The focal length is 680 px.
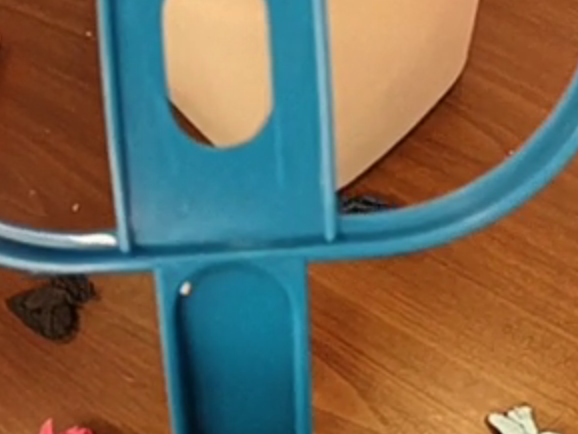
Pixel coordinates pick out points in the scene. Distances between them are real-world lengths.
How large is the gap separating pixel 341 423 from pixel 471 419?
0.07 m

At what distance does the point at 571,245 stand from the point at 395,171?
122 millimetres

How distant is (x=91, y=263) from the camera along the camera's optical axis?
7.8 centimetres

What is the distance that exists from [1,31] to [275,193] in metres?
0.54

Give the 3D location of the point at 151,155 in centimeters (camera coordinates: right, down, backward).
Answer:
(-1.6, -0.7, -7.6)

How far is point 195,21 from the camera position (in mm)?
279

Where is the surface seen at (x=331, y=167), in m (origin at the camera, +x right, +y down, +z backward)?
(0.005, -0.006, -0.078)

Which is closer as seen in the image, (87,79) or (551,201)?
(551,201)

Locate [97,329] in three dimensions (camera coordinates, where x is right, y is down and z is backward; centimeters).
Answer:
(-12.2, 7.3, -42.1)

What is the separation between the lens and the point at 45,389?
1.346ft

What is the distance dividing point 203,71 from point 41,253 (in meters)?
0.25

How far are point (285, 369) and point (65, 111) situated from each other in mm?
450

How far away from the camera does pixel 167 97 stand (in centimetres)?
7.4

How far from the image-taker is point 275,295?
0.08 meters

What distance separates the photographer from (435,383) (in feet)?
1.25

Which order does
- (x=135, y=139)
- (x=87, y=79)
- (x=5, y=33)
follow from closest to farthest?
(x=135, y=139) < (x=87, y=79) < (x=5, y=33)

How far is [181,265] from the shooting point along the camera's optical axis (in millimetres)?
77

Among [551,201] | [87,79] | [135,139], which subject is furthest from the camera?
[87,79]

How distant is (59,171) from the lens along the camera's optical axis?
0.47 m

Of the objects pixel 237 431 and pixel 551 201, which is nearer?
pixel 237 431

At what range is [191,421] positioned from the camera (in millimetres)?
85

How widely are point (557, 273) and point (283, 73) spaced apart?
0.36 m
